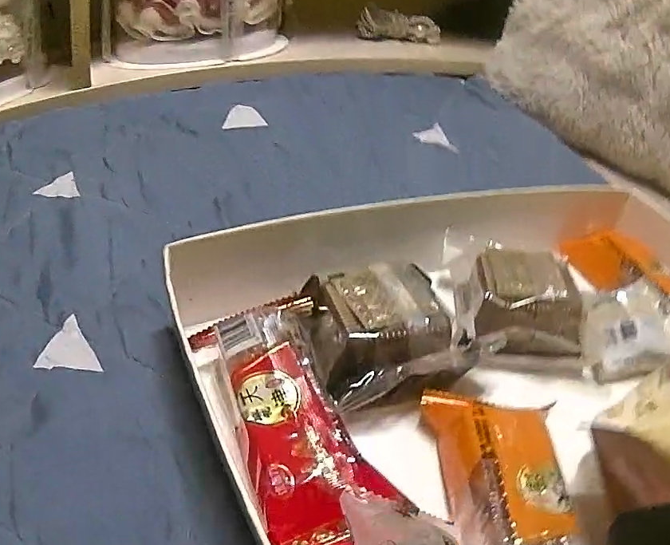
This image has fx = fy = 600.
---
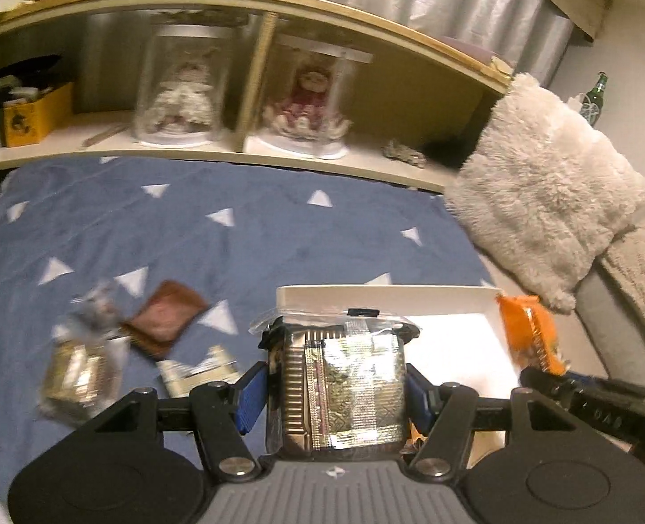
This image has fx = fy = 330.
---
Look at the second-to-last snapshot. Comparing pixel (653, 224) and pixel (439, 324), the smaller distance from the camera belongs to pixel (439, 324).
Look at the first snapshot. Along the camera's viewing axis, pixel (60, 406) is 0.248 m out.
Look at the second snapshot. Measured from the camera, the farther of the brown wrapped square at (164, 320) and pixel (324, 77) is pixel (324, 77).
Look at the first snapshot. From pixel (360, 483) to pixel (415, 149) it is 0.319 m.
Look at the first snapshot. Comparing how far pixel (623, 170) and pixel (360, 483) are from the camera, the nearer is pixel (360, 483).
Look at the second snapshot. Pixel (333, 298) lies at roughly 0.343 m from the camera.
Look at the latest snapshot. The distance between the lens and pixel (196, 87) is 0.486 m.
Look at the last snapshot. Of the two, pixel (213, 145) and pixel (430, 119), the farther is pixel (430, 119).
